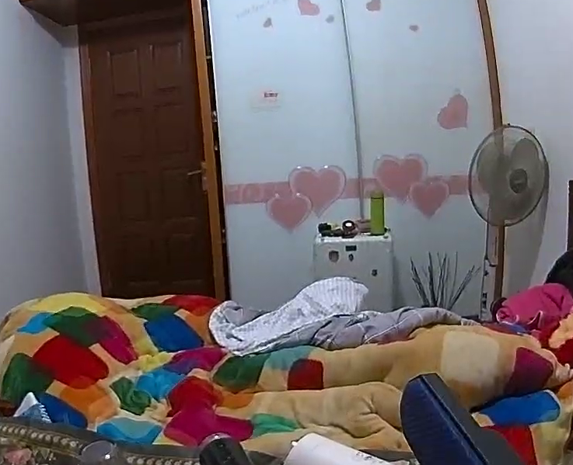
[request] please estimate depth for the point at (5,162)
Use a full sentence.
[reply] The estimated depth of the point at (5,162) from the camera is 208cm.
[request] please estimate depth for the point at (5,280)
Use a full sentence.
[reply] The estimated depth of the point at (5,280) from the camera is 202cm.
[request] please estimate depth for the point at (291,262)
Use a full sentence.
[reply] The estimated depth of the point at (291,262) from the camera is 244cm.
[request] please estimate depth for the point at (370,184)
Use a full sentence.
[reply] The estimated depth of the point at (370,184) from the camera is 239cm.
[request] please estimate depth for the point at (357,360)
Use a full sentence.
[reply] The estimated depth of the point at (357,360) from the camera is 98cm.
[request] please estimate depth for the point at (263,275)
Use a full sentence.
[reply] The estimated depth of the point at (263,275) from the camera is 246cm.
